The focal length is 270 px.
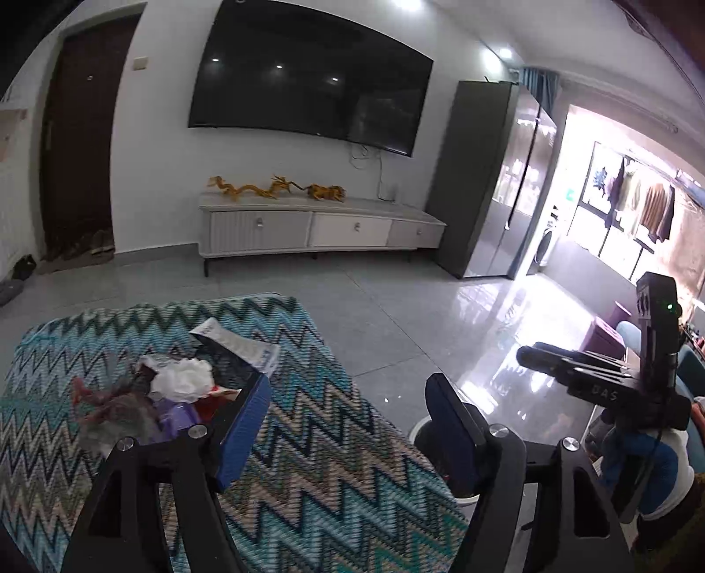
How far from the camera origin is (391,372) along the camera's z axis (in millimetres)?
1073

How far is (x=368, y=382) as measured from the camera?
1.01m

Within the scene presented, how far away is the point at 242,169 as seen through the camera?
1362 mm

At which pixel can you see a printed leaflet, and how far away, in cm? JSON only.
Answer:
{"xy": [239, 345], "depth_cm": 33.3}

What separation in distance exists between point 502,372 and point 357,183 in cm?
155.0

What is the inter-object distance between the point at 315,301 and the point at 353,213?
2.098 ft

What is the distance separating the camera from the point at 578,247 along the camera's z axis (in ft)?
9.00

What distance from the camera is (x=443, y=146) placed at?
6.389 feet

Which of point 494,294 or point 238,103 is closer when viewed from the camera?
point 238,103

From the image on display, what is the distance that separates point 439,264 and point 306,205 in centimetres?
131.8

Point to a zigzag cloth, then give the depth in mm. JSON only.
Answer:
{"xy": [331, 462], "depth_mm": 266}

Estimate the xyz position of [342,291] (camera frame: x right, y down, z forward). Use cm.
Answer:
(-3.2, -8.7, 153.4)

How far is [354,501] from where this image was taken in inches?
9.06

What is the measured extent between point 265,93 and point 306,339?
1.46m

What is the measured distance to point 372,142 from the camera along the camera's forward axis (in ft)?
5.28

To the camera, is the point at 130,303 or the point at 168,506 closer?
the point at 168,506

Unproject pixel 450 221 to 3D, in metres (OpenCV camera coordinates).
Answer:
(0.849, -0.710, 2.064)

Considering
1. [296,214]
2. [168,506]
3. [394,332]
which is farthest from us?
[296,214]

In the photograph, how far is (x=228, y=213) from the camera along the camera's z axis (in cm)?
123.7
